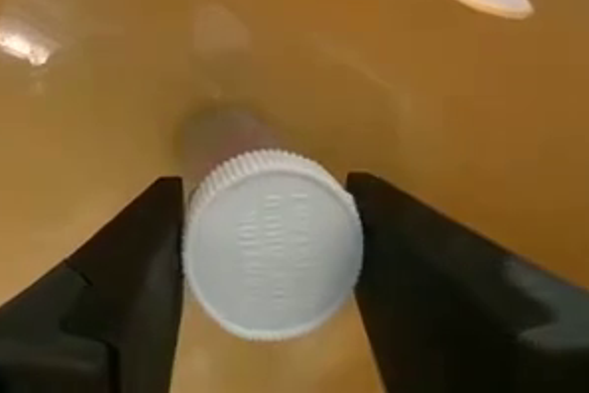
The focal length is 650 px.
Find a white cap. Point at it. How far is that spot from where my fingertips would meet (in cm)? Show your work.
Where the fingertips would meet: pixel (279, 211), depth ≈ 10.9 cm
White cap: pixel (268, 245), depth ≈ 8.9 cm
Ahead = object depth - fingertip depth = 8.9 - 10.9 = -2.0 cm
Right of the fingertips ≈ -0.3 cm
Down from the fingertips ≈ 0.1 cm
Straight-line distance = sqrt(ahead^2 + right^2 + down^2) = sqrt((-2.0)^2 + (-0.3)^2 + 0.1^2) = 2.0 cm
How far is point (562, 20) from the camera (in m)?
0.09
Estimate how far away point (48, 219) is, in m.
0.15
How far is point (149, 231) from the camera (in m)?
0.08
